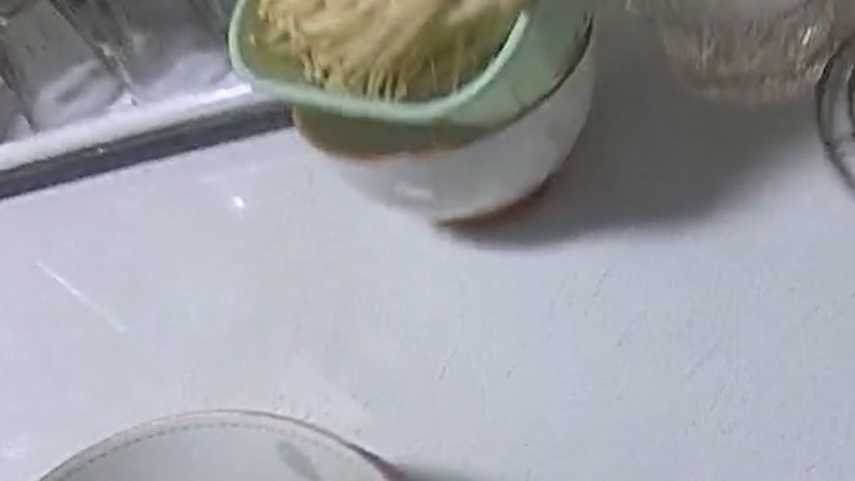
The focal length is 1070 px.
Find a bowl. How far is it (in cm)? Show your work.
Position in the image: (449, 176)
Endpoints: (341, 175), (588, 116)
Size in the image = sqrt((588 - 341)**2 + (175 - 116)**2) = 254 px
Actual size ~ 9.0 cm
Distance = focal length * actual size / size in the image = 1070 * 9.0 / 254 = 37.9 cm
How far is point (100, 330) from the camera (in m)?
0.449
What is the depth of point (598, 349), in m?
0.361
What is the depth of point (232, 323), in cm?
42.4
